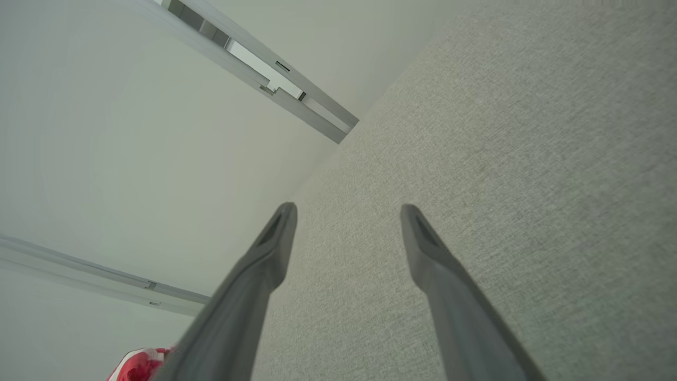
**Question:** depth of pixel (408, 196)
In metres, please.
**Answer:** 0.231 m.

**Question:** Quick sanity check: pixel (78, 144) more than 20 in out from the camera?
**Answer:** Yes.

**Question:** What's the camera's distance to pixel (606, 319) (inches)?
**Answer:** 4.2 in.

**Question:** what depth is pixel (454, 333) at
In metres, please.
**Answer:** 0.063 m.

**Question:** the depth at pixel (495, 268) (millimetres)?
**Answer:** 151 mm.

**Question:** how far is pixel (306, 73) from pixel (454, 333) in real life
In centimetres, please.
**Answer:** 67.1 cm.

